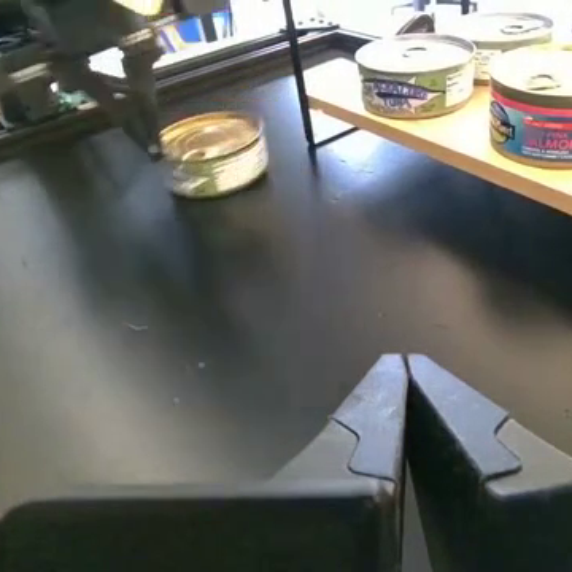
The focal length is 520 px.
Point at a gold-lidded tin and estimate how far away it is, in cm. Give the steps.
Location: (215, 143)
Endpoints: (170, 162), (264, 146)
Apparent size = √((264 - 170)² + (162 - 146)²) = 95 px
Physical size ≈ 7.0 cm
Depth = focal length · physical size / apparent size = 520 · 7.0 / 95 = 38.3 cm
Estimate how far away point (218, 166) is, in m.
0.38
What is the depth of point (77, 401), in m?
0.25
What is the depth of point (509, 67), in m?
0.30
